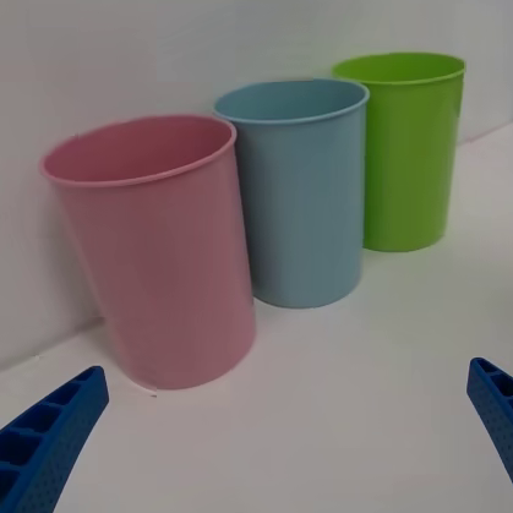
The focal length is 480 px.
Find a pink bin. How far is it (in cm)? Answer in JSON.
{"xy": [158, 251], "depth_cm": 38.2}
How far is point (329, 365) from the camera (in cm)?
47.6
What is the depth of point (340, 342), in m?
0.501
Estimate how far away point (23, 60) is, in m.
0.421
